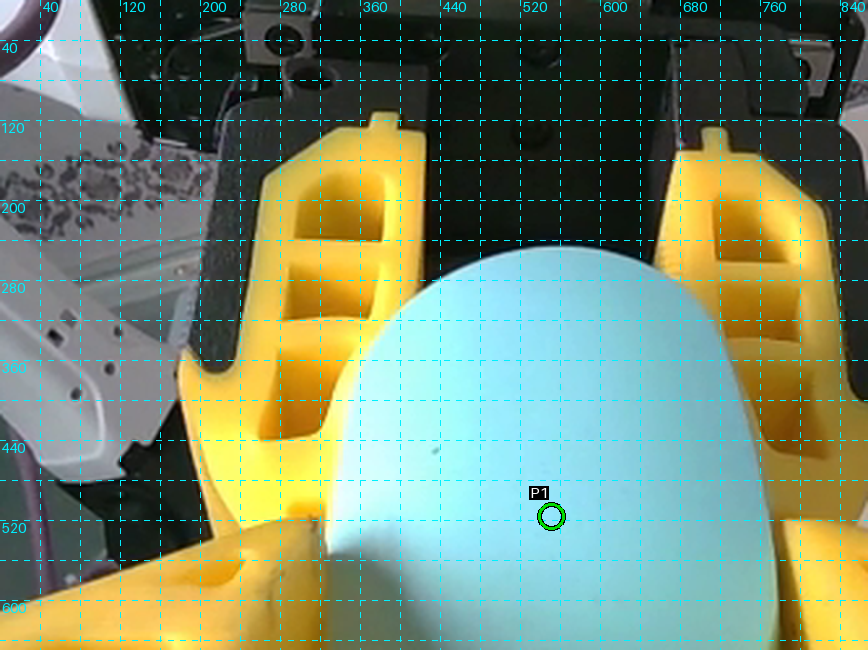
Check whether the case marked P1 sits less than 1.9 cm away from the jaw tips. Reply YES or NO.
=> YES.
